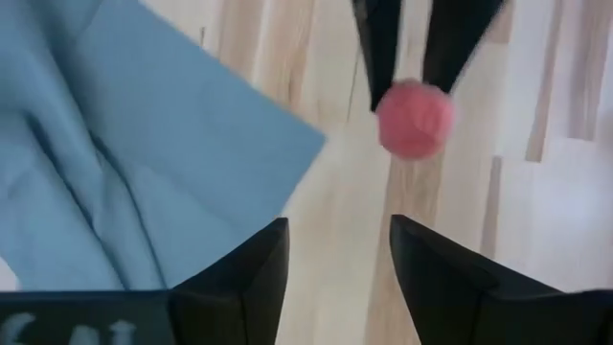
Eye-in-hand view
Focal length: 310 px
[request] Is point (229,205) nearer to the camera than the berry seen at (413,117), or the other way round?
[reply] berry seen at (413,117)
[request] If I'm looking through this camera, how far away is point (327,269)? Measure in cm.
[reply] 27.1
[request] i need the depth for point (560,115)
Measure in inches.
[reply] 10.8
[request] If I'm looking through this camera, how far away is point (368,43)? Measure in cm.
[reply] 10.4
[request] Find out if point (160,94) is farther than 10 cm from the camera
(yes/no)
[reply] yes
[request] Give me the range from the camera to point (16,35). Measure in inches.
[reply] 9.0
